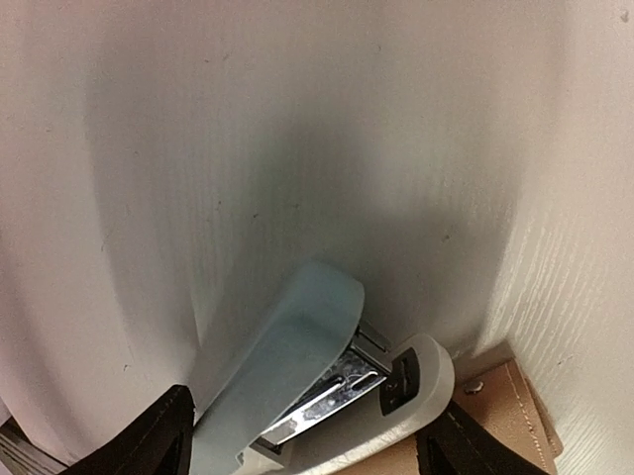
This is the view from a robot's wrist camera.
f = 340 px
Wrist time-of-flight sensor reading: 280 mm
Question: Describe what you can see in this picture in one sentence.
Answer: A pale blue and white stapler is between two black gripper fingers above a whitish surface, with a stitched brown item that looks like leather at the lower right.

Question: How far is pixel (329, 86) from where the picture was taken in millimeters? A rough figure will do. Write numbers in words.
Answer: seventy-eight millimetres

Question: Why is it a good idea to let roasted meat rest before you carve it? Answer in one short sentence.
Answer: Resting helps the meat keep its juices when it is cut.

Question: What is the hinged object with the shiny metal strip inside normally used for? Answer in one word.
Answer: Stapling

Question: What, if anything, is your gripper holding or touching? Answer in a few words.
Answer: A pale blue and white stapler

Question: Estimate the distance from the camera to the stapler seen at (297, 366). I need it in millimeters. A rough figure will do. Write numbers in words.
Answer: seventy-nine millimetres

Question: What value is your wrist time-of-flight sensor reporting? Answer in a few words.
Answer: 280 mm

Question: Depth reading at pixel (513, 117) in millimeters? A rough figure will do. Write numbers in words.
Answer: seventy-three millimetres

